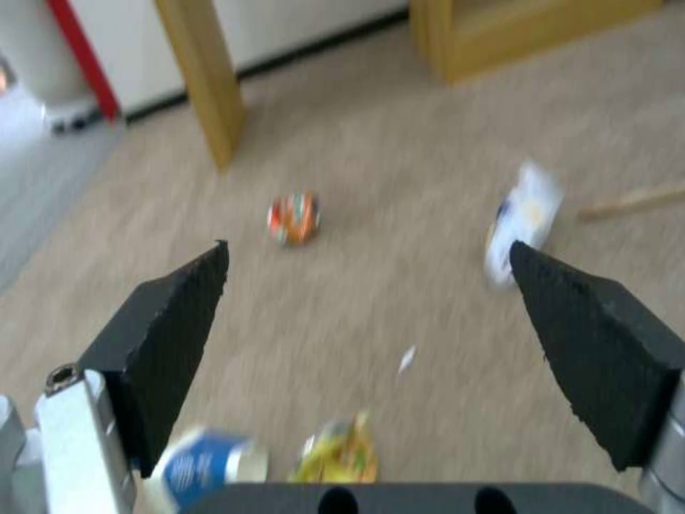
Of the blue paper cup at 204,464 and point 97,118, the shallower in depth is the blue paper cup at 204,464.
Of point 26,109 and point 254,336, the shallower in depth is point 254,336.
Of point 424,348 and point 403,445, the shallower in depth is point 403,445.
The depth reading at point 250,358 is 0.518 metres.
